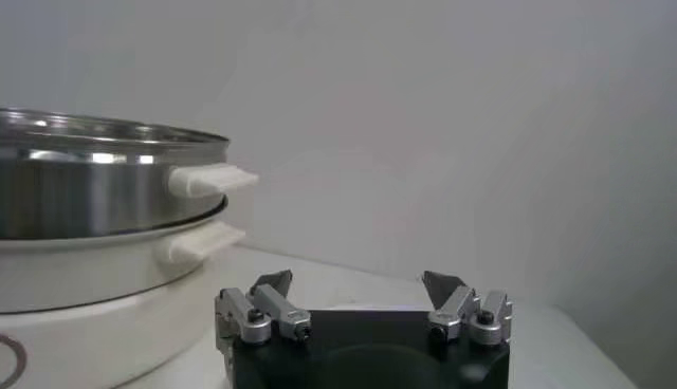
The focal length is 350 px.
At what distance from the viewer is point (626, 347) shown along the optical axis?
592mm

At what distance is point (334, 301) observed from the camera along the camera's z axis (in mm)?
511

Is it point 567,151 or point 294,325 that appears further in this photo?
point 567,151

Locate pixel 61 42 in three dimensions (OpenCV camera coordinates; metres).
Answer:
(-0.559, -0.305, 0.684)

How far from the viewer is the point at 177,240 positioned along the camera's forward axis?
29.5 cm

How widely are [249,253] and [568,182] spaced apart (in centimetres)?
56.0

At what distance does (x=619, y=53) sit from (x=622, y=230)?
0.277 m

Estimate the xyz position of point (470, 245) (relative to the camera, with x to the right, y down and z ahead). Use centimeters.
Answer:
(22.2, 8.7, 60.1)

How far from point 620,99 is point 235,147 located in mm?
639

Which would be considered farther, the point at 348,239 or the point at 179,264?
the point at 348,239

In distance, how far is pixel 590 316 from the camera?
0.591 m

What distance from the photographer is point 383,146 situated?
597 millimetres

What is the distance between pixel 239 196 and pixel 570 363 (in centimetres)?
57.8

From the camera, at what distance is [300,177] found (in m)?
0.630

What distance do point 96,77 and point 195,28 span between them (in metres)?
0.237

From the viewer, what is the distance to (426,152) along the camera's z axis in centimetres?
58.6

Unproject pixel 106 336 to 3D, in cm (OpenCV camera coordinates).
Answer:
(-19.1, 11.4, 27.7)

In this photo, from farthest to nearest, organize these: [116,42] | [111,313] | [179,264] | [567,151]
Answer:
[116,42], [567,151], [179,264], [111,313]

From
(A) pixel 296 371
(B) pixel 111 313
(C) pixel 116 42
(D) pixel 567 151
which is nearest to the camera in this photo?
(A) pixel 296 371

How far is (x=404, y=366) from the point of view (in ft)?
0.406

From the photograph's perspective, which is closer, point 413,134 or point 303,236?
point 413,134

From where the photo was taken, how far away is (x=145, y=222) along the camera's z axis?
27.6cm

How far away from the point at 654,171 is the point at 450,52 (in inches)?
14.52
